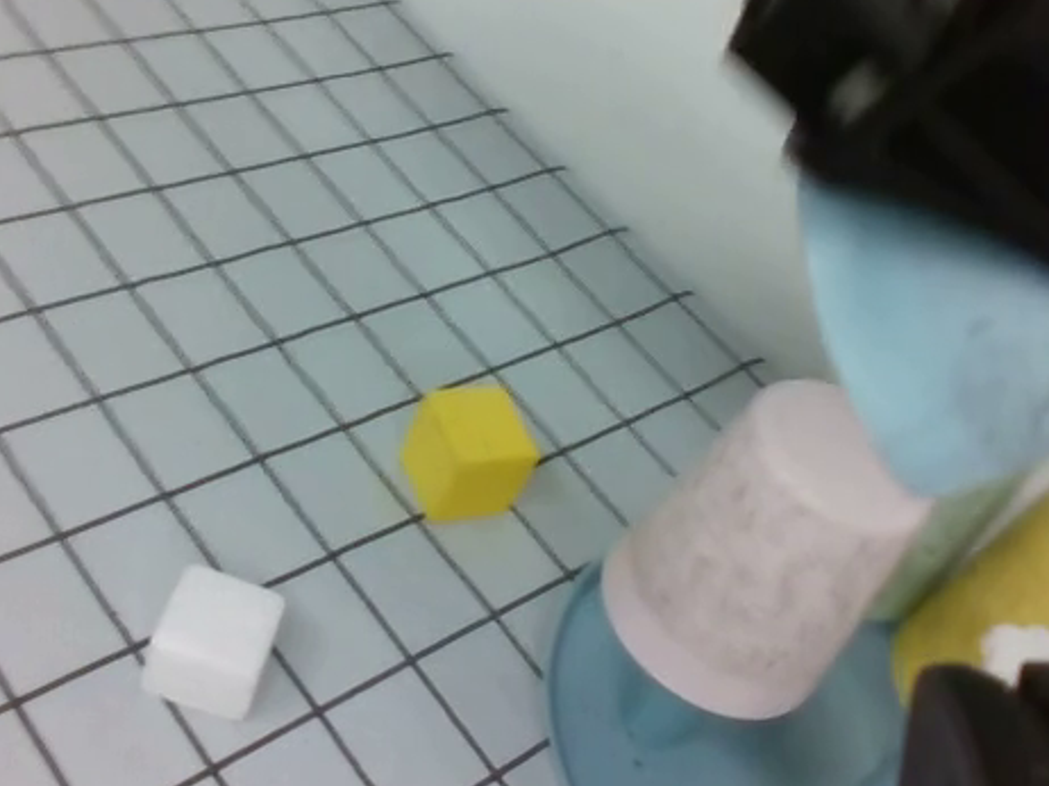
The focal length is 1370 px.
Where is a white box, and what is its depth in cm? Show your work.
Location: (219, 625)
Edge pixels: (190, 705), (234, 579)
Span in the image = √((234 - 190)² + (705 - 579)²) = 133 px
Physical span ≈ 3.9 cm
Distance from the camera = focal length · physical span / span in the image = 1370 · 3.9 / 133 = 40.2 cm
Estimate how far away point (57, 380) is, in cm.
47.6
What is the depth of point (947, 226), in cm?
21.1
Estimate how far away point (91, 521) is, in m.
0.443
